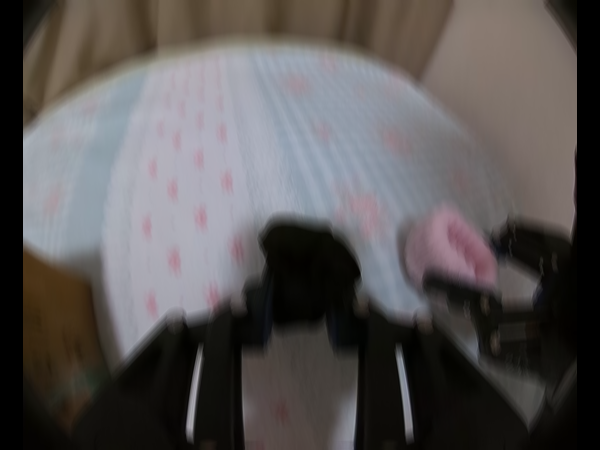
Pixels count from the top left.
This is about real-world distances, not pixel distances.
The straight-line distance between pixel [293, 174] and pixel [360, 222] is 6.5 cm.
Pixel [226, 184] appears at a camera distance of 15.9 cm.
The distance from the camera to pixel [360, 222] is 16.0 cm.
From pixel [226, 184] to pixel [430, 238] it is 14.7 cm.
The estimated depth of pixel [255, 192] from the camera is 15.9 cm.
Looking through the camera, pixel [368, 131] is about 22.1 cm away.
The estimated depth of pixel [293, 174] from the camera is 17.3 cm.
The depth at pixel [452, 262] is 9.3 cm.
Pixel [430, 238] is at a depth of 10.7 cm.
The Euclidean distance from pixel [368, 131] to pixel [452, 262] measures 17.5 cm.
